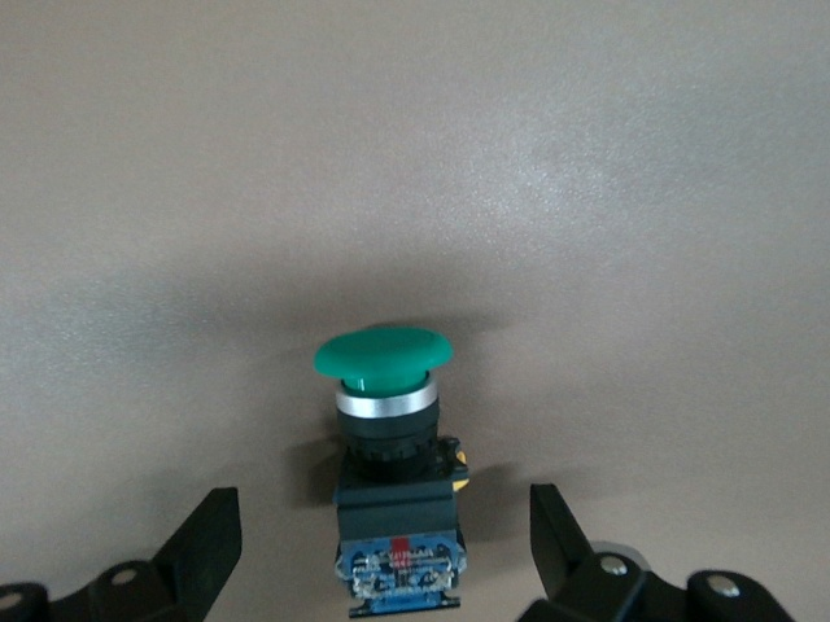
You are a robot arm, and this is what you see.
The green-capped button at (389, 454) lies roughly 2.5 cm from the fingertips.
